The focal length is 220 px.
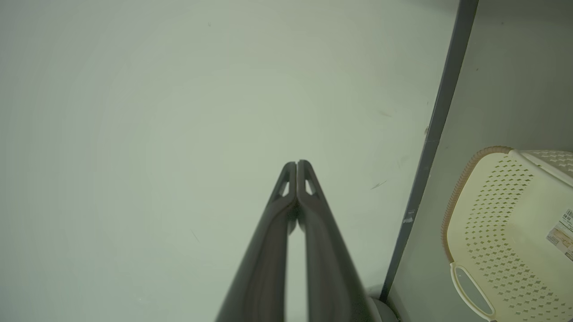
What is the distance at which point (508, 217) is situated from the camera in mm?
432

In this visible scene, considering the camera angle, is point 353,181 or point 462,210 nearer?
point 462,210

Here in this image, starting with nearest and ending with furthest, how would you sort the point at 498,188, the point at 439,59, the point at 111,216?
the point at 498,188 → the point at 439,59 → the point at 111,216

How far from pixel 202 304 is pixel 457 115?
1238 mm

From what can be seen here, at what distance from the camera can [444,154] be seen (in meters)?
0.631

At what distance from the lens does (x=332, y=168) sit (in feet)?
2.188

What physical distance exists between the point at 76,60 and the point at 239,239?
64.5cm

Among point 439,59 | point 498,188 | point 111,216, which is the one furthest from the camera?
point 111,216

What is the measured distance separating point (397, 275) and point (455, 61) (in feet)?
2.958

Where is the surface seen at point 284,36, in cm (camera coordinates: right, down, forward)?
(-0.7, -25.5, 45.5)

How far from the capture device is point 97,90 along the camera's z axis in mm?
459

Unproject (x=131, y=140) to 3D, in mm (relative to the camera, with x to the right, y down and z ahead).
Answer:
(-380, -48, 530)

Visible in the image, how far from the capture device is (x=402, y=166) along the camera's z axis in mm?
689

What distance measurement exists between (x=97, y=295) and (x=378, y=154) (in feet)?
4.030

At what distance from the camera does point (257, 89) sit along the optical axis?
0.510m

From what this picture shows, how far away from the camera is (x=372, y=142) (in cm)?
63.0

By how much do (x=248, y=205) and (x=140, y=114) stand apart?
0.387 m

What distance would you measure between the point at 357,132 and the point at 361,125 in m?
0.023

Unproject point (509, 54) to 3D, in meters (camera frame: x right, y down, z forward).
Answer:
(0.434, -0.207, 0.413)

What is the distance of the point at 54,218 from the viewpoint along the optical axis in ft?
2.048

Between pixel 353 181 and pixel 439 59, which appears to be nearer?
pixel 439 59

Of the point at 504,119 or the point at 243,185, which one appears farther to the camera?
the point at 243,185

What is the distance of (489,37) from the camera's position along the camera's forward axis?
17.66 inches
